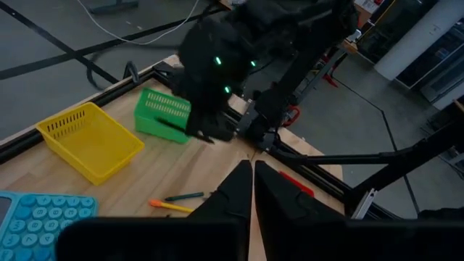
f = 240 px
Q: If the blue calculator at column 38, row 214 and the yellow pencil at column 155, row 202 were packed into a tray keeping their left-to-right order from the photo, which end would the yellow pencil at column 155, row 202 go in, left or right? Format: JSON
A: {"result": "right"}
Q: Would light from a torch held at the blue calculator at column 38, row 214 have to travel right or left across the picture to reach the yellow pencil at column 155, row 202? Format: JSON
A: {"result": "right"}
